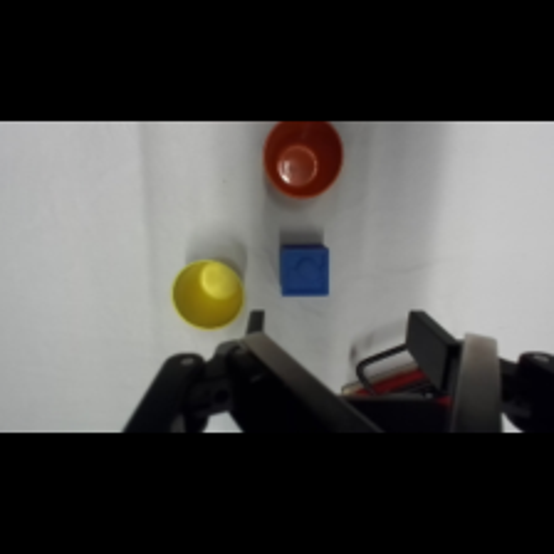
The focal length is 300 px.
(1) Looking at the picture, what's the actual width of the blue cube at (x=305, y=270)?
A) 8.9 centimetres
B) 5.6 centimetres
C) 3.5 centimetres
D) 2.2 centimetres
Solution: B)
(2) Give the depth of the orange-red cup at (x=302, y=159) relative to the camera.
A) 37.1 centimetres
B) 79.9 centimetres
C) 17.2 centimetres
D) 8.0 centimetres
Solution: A)
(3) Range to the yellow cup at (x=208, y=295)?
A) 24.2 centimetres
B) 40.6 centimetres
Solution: B)
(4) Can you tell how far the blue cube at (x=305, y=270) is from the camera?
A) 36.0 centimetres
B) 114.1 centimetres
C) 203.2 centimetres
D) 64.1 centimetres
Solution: A)
